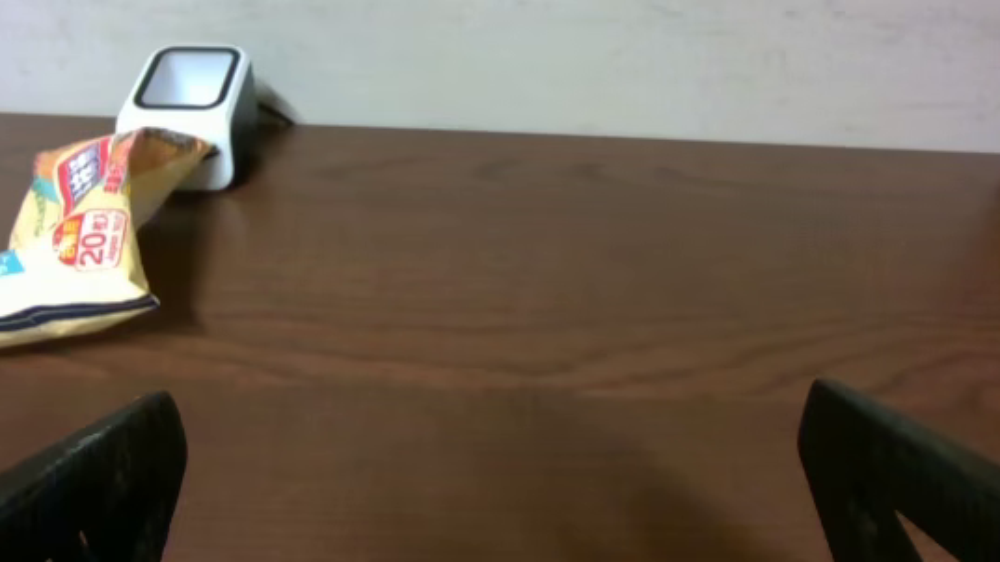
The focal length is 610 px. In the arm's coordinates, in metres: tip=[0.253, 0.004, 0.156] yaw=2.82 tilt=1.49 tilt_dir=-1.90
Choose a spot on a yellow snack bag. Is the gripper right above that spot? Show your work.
Yellow snack bag: pixel (60, 285)
Going straight down, the gripper lands: below the picture
Error right in the picture ≈ -0.211 m
Error up in the picture ≈ 0.182 m
Picture right, in the arm's axes = (cos(yaw), sin(yaw)) = (cos(2.82), sin(2.82)) = (-0.949, 0.316)
Picture up, in the arm's axes = (-sin(yaw), cos(yaw)) = (-0.316, -0.949)
Move = error right × picture right + error up × picture up = -0.211 × (-0.949, 0.316) + 0.182 × (-0.316, -0.949) = (0.143, -0.239) m
New position = tip + move = (0.253, 0.004) + (0.143, -0.239) = (0.396, -0.235) m
Length of the move = √(0.143² + (-0.239)²) = 0.279 m
Lined up (within 0.02 m)? 0.279 ≥ 0.02, so no
